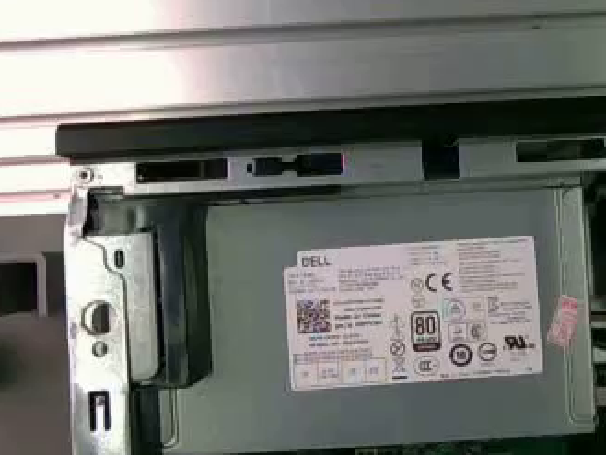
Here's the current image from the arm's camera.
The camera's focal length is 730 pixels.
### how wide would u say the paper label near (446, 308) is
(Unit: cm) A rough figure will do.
4 cm

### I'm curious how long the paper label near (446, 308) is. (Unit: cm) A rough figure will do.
8 cm

